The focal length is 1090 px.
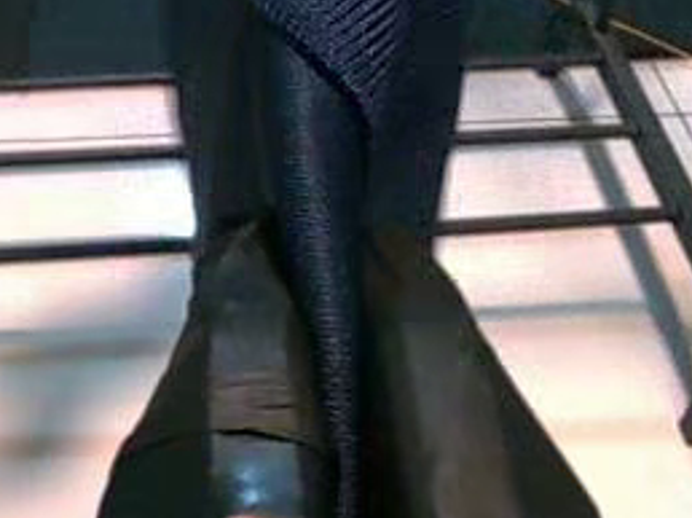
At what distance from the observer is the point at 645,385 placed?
89.7 cm

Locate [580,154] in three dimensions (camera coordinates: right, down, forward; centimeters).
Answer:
(23.1, -10.6, 110.6)

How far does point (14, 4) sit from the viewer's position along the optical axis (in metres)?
1.206

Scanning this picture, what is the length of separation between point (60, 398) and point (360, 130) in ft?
2.656

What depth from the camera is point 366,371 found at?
7.7cm

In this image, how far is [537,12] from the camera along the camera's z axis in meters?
1.274

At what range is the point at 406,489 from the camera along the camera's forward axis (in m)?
0.070

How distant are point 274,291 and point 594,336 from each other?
874mm

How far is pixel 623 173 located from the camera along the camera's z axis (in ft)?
3.554

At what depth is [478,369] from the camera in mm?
77

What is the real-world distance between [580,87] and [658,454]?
45.1cm

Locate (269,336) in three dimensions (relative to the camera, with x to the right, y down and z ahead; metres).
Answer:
(-0.005, 0.005, 0.077)

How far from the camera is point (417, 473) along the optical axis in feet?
0.230

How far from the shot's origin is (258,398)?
0.236 ft

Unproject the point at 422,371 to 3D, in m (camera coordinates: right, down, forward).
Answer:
(0.005, 0.007, 0.075)

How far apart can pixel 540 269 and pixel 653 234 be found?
4.68 inches

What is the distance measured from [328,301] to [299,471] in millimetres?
15

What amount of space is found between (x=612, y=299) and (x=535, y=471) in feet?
2.993
